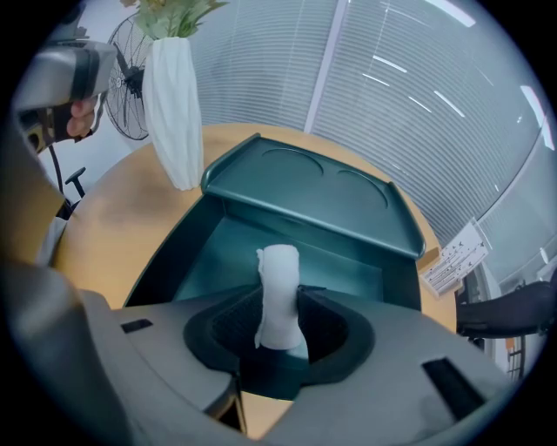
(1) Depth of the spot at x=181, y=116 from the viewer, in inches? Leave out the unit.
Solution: 4.4
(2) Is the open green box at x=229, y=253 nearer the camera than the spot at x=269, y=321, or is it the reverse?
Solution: spot at x=269, y=321
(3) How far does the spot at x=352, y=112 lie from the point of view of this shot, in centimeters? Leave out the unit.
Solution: 43.4
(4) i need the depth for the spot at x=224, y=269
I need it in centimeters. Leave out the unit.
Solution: 13.5
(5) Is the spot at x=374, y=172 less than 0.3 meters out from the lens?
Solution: No.
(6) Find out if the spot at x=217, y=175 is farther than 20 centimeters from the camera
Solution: No.
